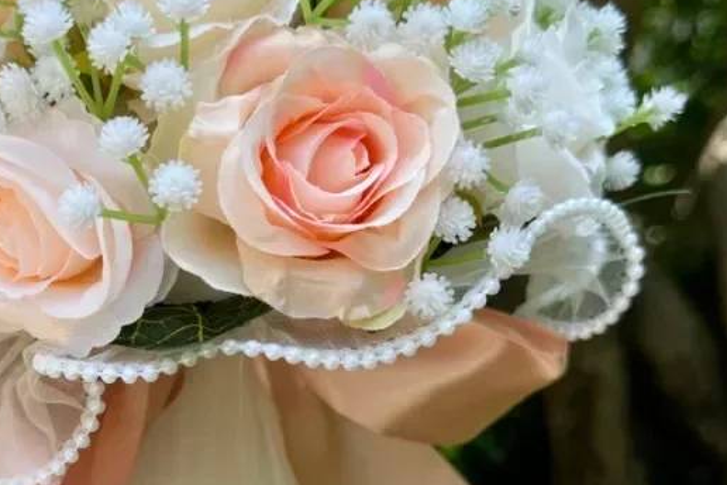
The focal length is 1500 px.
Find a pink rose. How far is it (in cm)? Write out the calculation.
Position in the image: (317, 175)
Endpoints: (241, 293), (396, 48)
Span in pixels = √((396 - 241)² + (293 - 48)²) = 290 px
Real span ≈ 7.1 cm
Distance = focal length · real span / span in pixels = 1500 · 7.1 / 290 = 36.7 cm
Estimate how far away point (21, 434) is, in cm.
40.6
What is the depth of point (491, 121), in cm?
38.7
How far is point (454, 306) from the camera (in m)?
0.373
